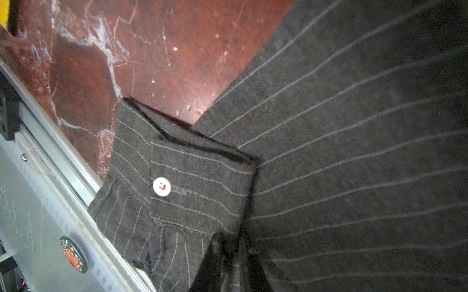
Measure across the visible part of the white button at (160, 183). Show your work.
True size ≈ 1.2 cm
Opposite edges: (157, 177), (166, 195)
Size in pixels = √((166 − 157)² + (195 − 177)²) = 20 px
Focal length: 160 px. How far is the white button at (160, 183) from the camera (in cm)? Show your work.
Depth = focal length × true size ÷ size in pixels = 160 × 1.2 ÷ 20 = 9.6 cm
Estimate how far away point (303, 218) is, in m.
0.075
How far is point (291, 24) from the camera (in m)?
0.062
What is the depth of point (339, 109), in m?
0.061
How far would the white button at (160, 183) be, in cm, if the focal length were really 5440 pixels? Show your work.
Depth = focal length × true size ÷ size in pixels = 5440 × 1.2 ÷ 20 = 326.4 cm
